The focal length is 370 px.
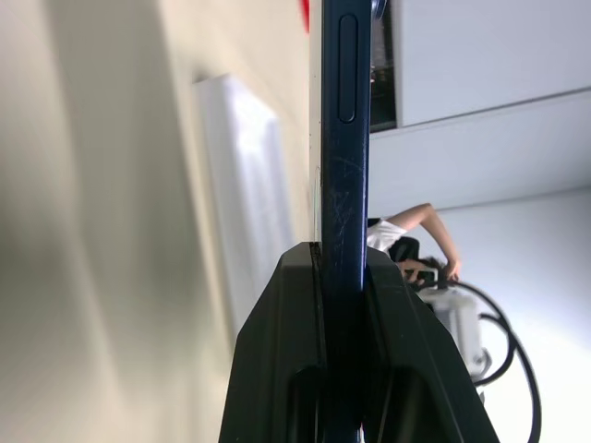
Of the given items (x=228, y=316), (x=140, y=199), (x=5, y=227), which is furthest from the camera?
(x=228, y=316)

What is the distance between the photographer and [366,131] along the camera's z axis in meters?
0.071

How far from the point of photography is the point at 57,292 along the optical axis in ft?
0.368

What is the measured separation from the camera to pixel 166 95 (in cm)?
19.3

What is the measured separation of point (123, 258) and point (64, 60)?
0.248ft

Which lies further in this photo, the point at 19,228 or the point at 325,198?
the point at 19,228

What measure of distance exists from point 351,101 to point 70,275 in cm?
10.5

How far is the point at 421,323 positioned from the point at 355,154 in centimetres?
3.4

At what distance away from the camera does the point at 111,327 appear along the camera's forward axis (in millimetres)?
131

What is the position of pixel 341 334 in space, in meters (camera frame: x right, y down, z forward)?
(0.009, 0.022, 0.071)

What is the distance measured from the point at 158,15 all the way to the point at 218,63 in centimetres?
6.8

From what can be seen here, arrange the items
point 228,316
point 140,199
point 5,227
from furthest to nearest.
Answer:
point 228,316
point 140,199
point 5,227

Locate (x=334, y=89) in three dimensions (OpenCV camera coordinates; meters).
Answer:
(0.007, -0.026, 0.070)

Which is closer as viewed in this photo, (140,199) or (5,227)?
(5,227)

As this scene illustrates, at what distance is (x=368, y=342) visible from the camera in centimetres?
6.7

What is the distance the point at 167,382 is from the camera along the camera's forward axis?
15.6cm

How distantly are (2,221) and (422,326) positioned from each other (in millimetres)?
112

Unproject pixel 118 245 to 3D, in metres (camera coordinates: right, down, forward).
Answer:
(-0.069, 0.009, 0.140)

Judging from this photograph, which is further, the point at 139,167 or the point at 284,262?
the point at 139,167

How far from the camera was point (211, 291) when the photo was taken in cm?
20.4

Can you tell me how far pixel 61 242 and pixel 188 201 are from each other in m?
0.085

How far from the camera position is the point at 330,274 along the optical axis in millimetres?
71

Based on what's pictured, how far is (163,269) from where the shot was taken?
0.165 metres
